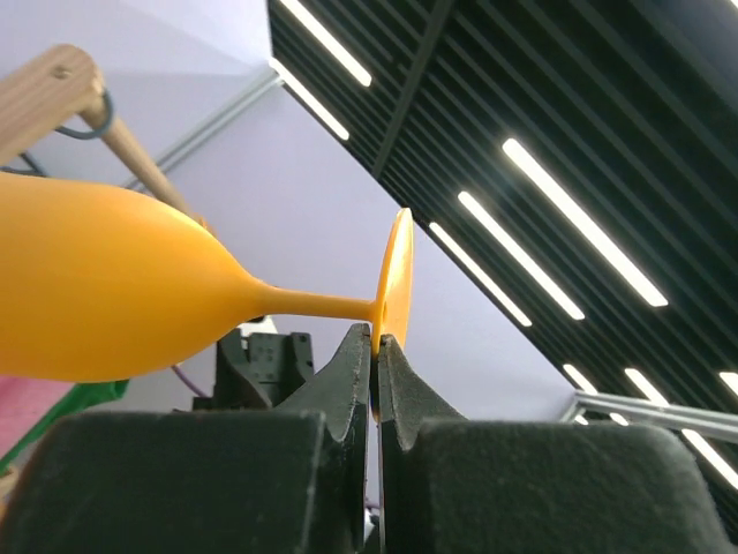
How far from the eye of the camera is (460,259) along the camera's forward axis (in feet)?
12.69

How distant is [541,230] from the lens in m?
2.79

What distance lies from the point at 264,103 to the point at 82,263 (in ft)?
3.23

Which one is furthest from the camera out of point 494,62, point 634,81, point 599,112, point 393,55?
point 393,55

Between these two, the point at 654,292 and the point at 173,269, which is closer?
the point at 173,269

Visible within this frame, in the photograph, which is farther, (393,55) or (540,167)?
(393,55)

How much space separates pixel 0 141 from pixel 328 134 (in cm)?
72.0

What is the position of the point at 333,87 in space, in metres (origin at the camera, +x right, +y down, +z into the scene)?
(-0.308, -1.412, 3.269)

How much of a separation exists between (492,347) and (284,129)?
0.67 metres

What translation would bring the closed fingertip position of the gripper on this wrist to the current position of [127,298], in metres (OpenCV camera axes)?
(-0.059, -0.014, -0.041)

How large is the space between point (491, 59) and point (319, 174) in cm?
149.9

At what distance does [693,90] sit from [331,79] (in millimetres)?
2346

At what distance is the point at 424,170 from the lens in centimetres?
329.3

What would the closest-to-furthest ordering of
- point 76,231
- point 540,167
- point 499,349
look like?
point 76,231
point 499,349
point 540,167

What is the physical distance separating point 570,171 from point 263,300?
237.8cm

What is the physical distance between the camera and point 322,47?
2.99m

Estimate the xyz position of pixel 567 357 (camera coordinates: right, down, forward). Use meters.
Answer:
(1.663, 0.659, 3.890)

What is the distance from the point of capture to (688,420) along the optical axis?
724mm

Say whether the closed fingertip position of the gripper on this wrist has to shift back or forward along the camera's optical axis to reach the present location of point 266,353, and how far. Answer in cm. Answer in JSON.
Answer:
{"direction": "forward", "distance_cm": 29.1}

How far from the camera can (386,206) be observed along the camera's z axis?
100.4 centimetres

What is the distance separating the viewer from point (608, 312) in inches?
114.80

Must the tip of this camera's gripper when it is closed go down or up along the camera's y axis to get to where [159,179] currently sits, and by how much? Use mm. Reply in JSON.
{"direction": "up", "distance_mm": 148}

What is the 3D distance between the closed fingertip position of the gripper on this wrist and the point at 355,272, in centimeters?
82.4

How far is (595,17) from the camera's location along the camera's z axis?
1.49 m

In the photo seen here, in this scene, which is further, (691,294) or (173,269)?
(691,294)

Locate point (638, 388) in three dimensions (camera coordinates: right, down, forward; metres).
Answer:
(1.991, 0.814, 3.389)

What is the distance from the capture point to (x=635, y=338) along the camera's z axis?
9.555 feet
